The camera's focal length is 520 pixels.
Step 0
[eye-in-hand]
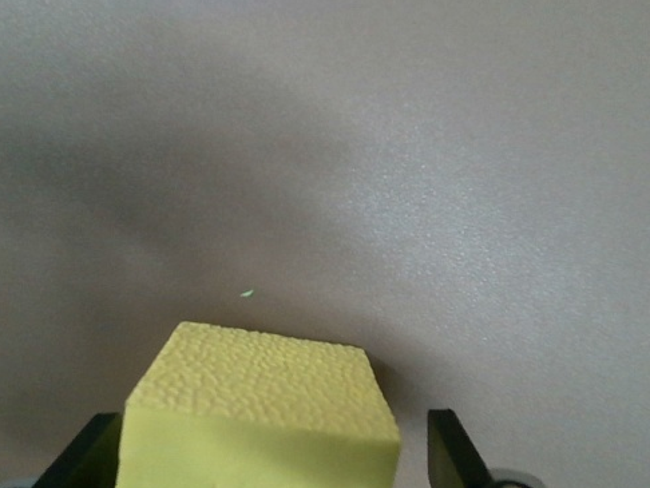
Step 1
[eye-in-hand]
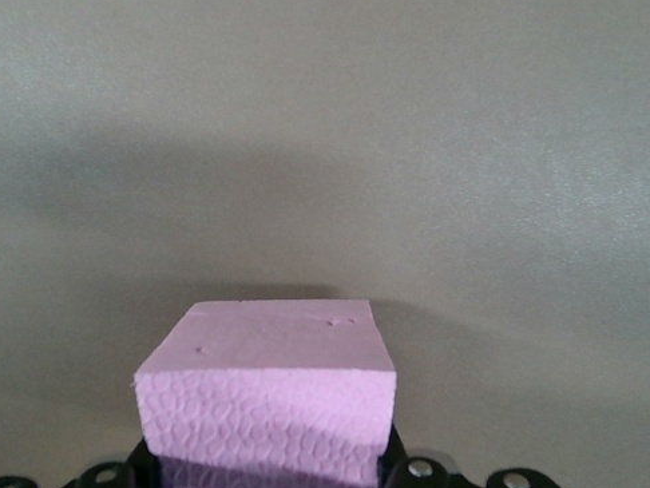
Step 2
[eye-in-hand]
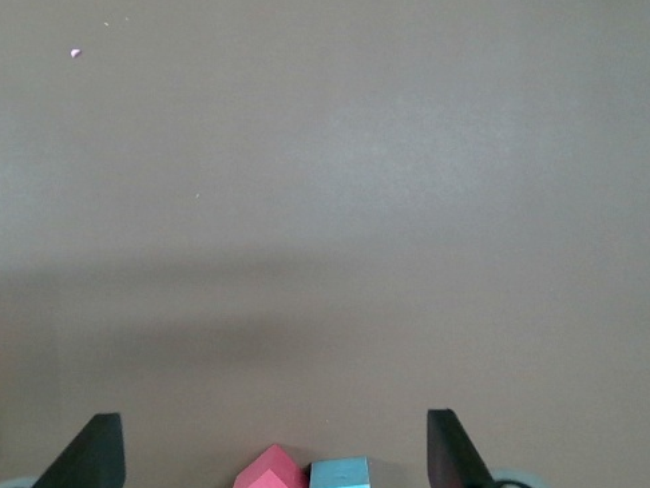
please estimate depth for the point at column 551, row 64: The range from the camera to the point at column 551, row 64 is 54.0 cm.
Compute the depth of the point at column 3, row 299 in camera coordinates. The range from the camera to the point at column 3, row 299 is 56.3 cm.
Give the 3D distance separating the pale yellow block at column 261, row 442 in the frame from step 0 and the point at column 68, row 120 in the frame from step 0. The distance separating the pale yellow block at column 261, row 442 in the frame from step 0 and the point at column 68, row 120 in the frame from step 0 is roughly 10.9 cm.
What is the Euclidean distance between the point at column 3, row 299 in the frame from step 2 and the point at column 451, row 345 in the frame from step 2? Going straight from the point at column 3, row 299 in the frame from step 2 to the point at column 451, row 345 in the frame from step 2 covers 49.6 cm.
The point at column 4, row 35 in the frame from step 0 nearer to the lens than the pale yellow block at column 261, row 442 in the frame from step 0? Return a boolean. false
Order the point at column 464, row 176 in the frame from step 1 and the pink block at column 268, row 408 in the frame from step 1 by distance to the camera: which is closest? Of the point at column 464, row 176 in the frame from step 1 and the pink block at column 268, row 408 in the frame from step 1, the shallower in depth is the pink block at column 268, row 408 in the frame from step 1.
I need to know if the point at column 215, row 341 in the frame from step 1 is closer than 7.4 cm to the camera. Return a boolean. false
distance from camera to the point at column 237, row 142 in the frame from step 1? The camera's distance to the point at column 237, row 142 in the frame from step 1 comes out to 19.2 cm.
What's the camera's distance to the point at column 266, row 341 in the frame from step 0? The range from the camera to the point at column 266, row 341 in the frame from step 0 is 15.6 cm.
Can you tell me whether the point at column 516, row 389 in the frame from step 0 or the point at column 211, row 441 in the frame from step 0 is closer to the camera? Between the point at column 516, row 389 in the frame from step 0 and the point at column 211, row 441 in the frame from step 0, the one closer to the camera is the point at column 211, row 441 in the frame from step 0.
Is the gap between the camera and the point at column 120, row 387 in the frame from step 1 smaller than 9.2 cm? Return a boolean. false
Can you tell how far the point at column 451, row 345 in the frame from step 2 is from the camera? By my estimate, the point at column 451, row 345 in the frame from step 2 is 56.5 cm from the camera.
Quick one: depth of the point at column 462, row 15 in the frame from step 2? The distance between the lens and the point at column 462, row 15 in the frame from step 2 is 53.6 cm.
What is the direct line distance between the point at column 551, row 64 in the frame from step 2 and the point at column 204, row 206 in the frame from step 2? Taking depth into account, the point at column 551, row 64 in the frame from step 2 and the point at column 204, row 206 in the frame from step 2 are 39.5 cm apart.
